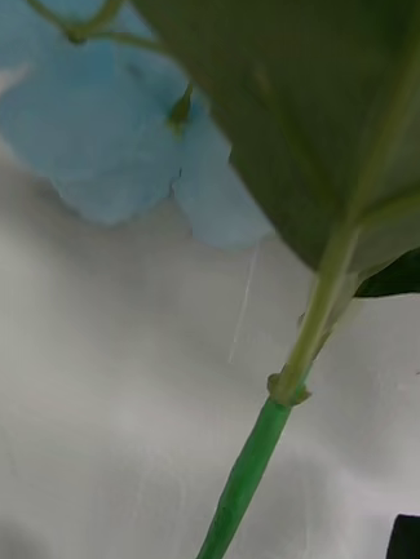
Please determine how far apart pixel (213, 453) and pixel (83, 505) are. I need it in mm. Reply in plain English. Roughly 36 millimeters in a straight line.
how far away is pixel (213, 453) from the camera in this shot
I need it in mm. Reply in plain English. About 124 millimeters.
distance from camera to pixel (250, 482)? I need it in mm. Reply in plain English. Approximately 124 millimeters.
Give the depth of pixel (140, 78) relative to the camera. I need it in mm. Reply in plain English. 110 millimeters.
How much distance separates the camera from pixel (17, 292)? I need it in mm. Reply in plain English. The depth is 122 millimeters.
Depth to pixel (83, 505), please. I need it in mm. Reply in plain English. 126 millimeters from the camera.
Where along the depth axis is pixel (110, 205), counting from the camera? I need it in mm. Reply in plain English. About 119 millimeters from the camera.
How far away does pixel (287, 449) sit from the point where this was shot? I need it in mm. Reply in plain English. I'd estimate 123 millimeters.
